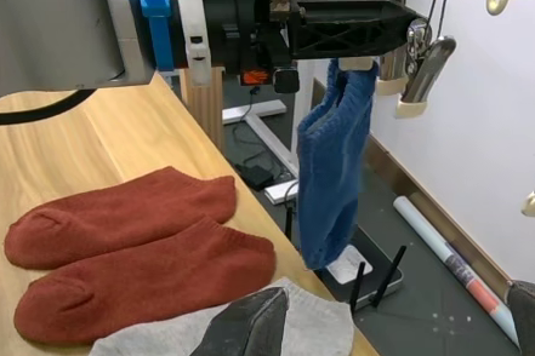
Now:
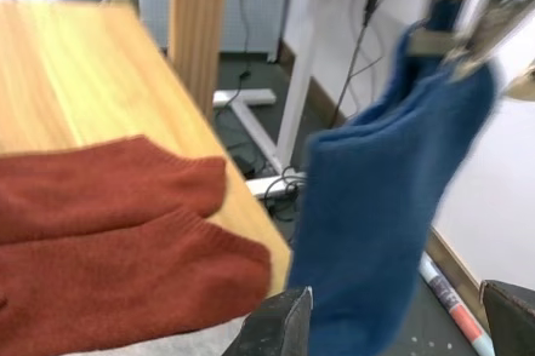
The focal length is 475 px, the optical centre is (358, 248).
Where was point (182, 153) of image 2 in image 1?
[200, 176]
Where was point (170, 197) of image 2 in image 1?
[195, 211]
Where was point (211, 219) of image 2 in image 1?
[227, 224]
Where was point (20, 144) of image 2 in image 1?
[82, 185]
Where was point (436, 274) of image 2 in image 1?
[451, 253]
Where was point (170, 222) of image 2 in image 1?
[196, 229]
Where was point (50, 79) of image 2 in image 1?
[96, 131]
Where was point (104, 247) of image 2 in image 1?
[152, 253]
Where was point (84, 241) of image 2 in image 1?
[137, 250]
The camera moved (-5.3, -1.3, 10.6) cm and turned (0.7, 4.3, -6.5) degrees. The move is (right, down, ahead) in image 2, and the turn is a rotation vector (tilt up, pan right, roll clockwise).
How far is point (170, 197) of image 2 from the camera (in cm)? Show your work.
In image 1: (195, 211)
Lens distortion: small
Corrected for the turn = (195, 211) rotated by (-0.7, -4.3, 6.5) degrees = (159, 195)
Shift in x = 159 - 170 = -11 px
Pixels from centre = 159 - 358 = -199 px
Depth = (focal length * move right - pixels from centre * move ahead) / shift = (475 * (-5.3) - (-199) * 10.6) / (-11) = (-2517.5 - (-2109.4)) / (-11) = -408.1 / (-11) = 37.1 cm
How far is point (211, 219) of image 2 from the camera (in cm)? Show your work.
In image 1: (227, 224)
Lens distortion: small
Corrected for the turn = (227, 224) rotated by (-0.7, -4.3, 6.5) degrees = (191, 212)
Shift in x = 191 - 211 = -20 px
Pixels from centre = 191 - 358 = -167 px
Depth = (focal length * move right - pixels from centre * move ahead) / shift = (475 * (-5.3) - (-167) * 10.6) / (-20) = (-2517.5 - (-1770.2)) / (-20) = -747.3 / (-20) = 37.4 cm
